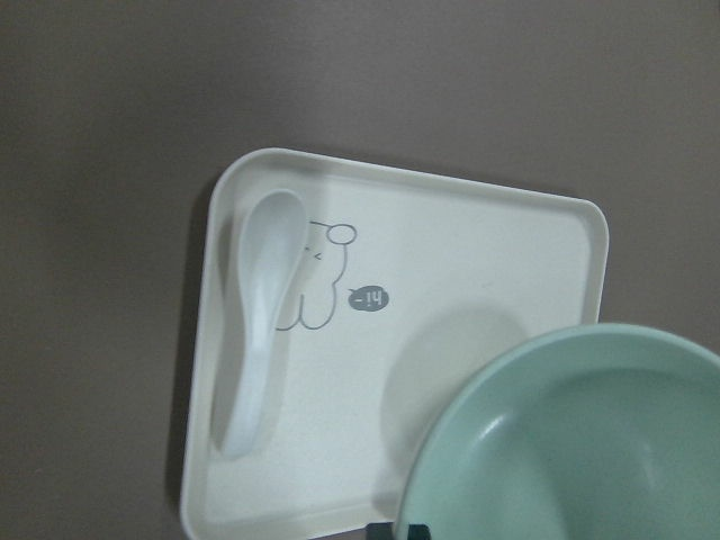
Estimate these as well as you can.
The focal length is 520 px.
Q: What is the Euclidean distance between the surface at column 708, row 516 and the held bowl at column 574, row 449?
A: 5.1 centimeters.
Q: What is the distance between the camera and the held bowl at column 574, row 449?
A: 19.4 centimeters.
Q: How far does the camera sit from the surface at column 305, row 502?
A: 31.6 centimeters.
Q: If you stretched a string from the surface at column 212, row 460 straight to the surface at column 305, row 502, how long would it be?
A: 6.9 centimeters.
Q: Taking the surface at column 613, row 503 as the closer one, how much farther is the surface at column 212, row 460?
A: 8.9 centimeters.
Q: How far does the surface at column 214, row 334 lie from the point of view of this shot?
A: 26.9 centimeters.
